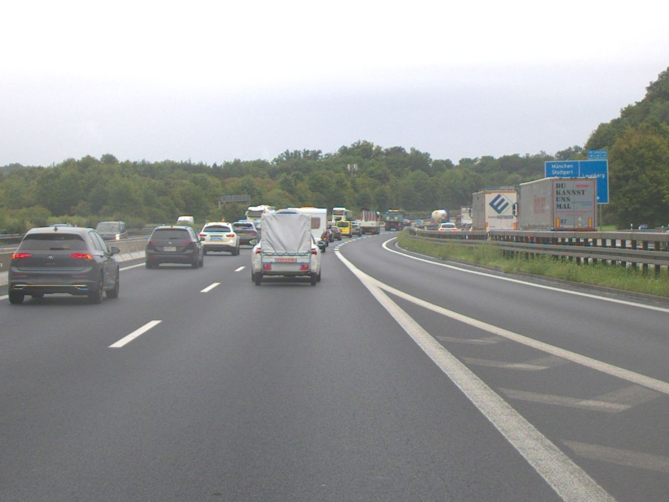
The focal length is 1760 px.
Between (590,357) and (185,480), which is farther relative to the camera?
(590,357)

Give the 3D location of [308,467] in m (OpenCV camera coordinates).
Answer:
(-0.16, 1.36, 11.17)

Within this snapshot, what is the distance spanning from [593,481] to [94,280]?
22.4 meters

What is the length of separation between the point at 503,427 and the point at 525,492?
10.3ft

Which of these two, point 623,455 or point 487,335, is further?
point 487,335

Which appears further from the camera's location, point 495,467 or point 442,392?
point 442,392

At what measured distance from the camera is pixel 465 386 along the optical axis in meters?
16.5

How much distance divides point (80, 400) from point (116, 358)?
481 centimetres

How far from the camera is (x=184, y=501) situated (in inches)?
384

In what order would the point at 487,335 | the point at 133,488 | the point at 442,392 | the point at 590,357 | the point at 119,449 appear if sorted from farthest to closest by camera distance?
the point at 487,335, the point at 590,357, the point at 442,392, the point at 119,449, the point at 133,488

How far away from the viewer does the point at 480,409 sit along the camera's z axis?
1467 centimetres

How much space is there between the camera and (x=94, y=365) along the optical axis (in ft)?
61.9

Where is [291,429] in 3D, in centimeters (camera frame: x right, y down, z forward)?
(-32, 132, 1320)

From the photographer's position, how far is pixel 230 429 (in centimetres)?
1303

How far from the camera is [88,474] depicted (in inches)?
417

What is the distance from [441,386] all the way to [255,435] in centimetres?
405

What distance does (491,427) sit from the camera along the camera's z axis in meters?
13.4

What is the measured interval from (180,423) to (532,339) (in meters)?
10.6

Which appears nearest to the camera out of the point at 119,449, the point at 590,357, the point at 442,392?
the point at 119,449

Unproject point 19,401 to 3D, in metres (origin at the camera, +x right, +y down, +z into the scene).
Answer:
(-2.67, 1.27, 14.94)

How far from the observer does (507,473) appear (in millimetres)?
10960

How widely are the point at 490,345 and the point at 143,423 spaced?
929 cm

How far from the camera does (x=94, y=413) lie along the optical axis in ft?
46.6
